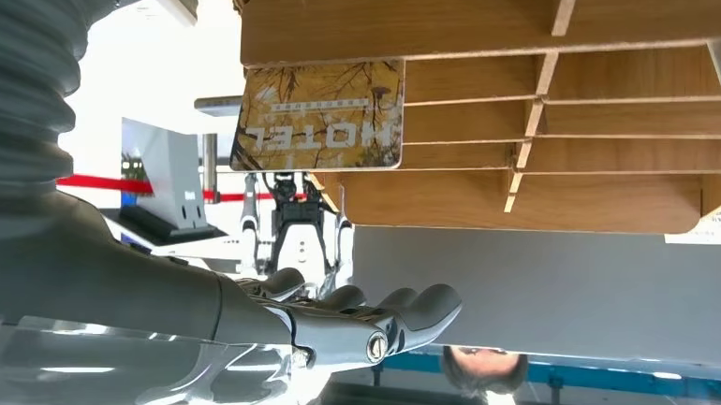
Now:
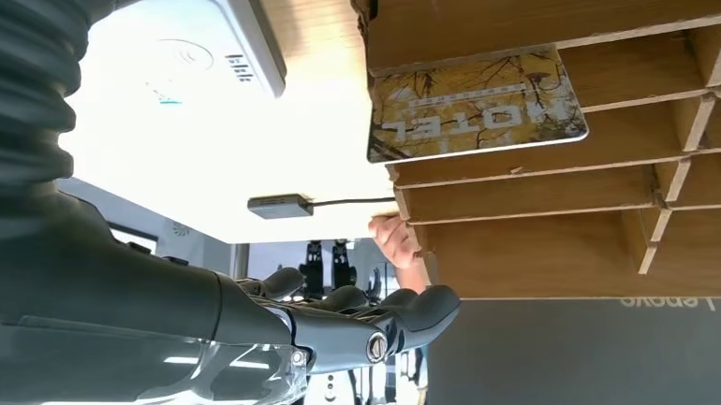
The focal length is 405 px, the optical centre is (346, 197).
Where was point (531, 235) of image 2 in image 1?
[426, 172]
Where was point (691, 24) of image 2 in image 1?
[513, 52]
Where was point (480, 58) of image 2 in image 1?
[338, 62]
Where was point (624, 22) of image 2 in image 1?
[459, 43]
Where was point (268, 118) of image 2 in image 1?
[188, 35]
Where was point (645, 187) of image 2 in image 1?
[506, 151]
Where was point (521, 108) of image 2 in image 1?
[357, 128]
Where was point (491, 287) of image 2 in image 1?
[387, 217]
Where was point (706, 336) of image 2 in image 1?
[575, 240]
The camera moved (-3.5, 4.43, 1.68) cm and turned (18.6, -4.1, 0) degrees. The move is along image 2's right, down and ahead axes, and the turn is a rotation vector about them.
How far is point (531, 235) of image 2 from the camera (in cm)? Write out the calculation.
Match in image 1: (426, 172)
Lens distortion: small
With the camera's turn undone = (426, 172) rotated by (-18.6, 4.1, 0) degrees = (460, 307)
Disparity in y = 307 − 235 = 72 px
Pixels from centre = 307 − 197 = 110 px
Depth = (focal length × move down − pixels from centre × move ahead) / disparity = (405 × 4.43 − 110 × 1.68) / 72 = (1794.15 − 184.8) / 72 = 1609.35 / 72 = 22.4 cm
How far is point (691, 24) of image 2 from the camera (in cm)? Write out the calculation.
Match in image 1: (513, 52)
Lens distortion: small
With the camera's turn undone = (513, 52) rotated by (-18.6, 4.1, 0) degrees = (537, 187)
Disparity in y = 187 − 24 = 163 px
Pixels from centre = 187 − 197 = -10 px
Depth = (focal length × move down − pixels from centre × move ahead) / disparity = (405 × 4.43 − (-10) × 1.68) / 163 = (1794.15 − (-16.8)) / 163 = 1810.95 / 163 = 11.1 cm
